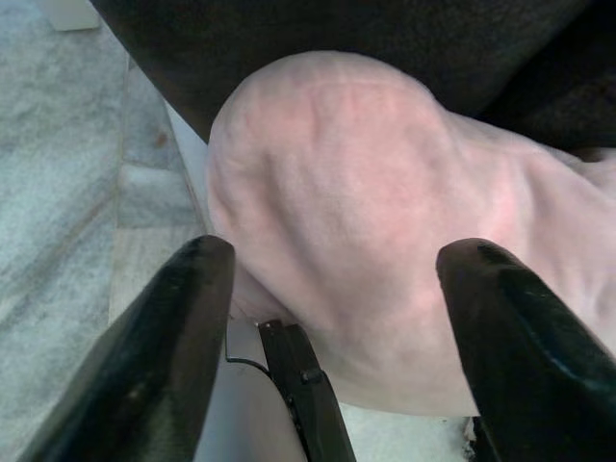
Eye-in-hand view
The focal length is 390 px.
The point at (123, 102) from the point at (343, 300), distance? In cm, please. Return JSON. Answer: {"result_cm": 52.1}
Calculate the distance from the point at (73, 271) to the point at (78, 249). In cm, please. Return JSON. Answer: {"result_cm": 3.0}
How much distance lies between the point at (467, 356) and the point at (301, 175), point to point? In cm, please. Return JSON. Answer: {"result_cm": 7.6}
Need depth of the point at (460, 151) from the camera. In cm, please. Return JSON. Answer: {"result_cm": 14.7}
What's the camera depth reading for the point at (73, 271)? In cm, please. Return JSON. Answer: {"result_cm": 51.2}
When you look at this photo, can you tell me which of the two, the point at (343, 300) or the point at (467, 356), is positioned farther away from the camera that took it? Return JSON. Answer: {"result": "point at (343, 300)"}
hey which is further back, the point at (123, 102) or the point at (301, 175)
Return JSON. Answer: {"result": "point at (123, 102)"}
